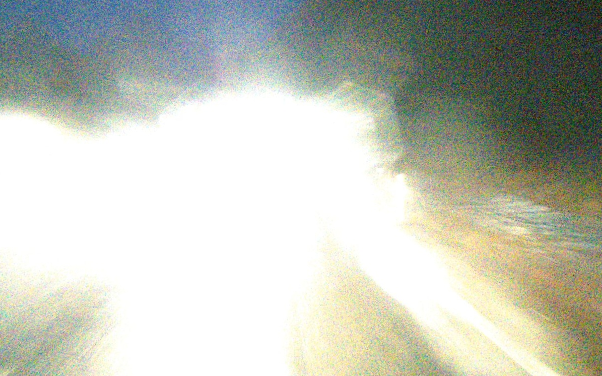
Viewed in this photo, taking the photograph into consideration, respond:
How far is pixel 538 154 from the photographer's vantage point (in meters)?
20.5

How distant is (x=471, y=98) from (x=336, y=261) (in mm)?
21615

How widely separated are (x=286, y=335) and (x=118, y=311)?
6.22 feet

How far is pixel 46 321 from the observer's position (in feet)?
23.7

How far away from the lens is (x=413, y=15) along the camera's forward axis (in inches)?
1197

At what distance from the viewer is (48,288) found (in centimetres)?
888

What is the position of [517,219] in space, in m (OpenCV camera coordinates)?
(3.98, 0.55, 14.78)

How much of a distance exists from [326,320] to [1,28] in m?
59.0

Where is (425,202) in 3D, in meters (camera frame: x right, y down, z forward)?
(3.32, 0.37, 21.59)

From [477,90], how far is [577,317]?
26.0 meters

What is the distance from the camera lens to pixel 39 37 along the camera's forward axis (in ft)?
239

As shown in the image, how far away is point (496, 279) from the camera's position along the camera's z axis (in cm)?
929

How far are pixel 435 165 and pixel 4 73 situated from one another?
117ft

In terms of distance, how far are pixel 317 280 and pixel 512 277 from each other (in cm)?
232

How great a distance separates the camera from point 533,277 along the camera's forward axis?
9614 mm

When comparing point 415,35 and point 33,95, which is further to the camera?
point 33,95

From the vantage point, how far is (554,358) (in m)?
5.82

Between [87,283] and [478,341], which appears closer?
[478,341]

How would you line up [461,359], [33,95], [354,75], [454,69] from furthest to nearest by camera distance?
1. [33,95]
2. [354,75]
3. [454,69]
4. [461,359]

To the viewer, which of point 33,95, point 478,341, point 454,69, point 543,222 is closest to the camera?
point 478,341

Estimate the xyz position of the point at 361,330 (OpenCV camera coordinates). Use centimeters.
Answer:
(53, 119, 709)

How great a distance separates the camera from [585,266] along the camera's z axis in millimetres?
9761

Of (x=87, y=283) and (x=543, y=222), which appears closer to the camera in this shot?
(x=87, y=283)
